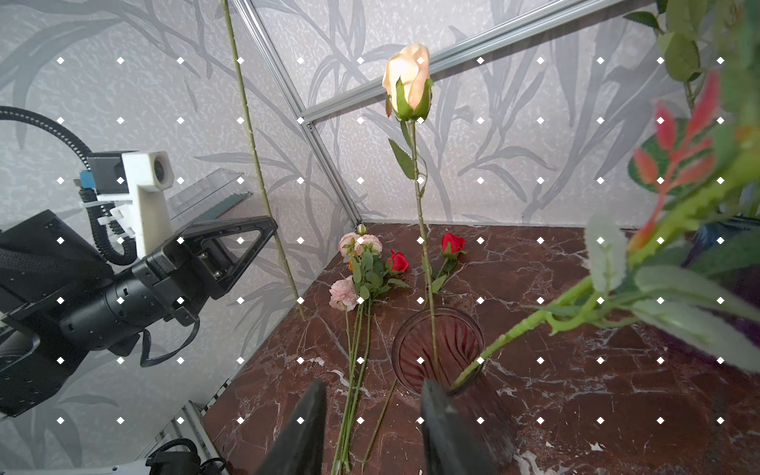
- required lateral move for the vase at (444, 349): Right.
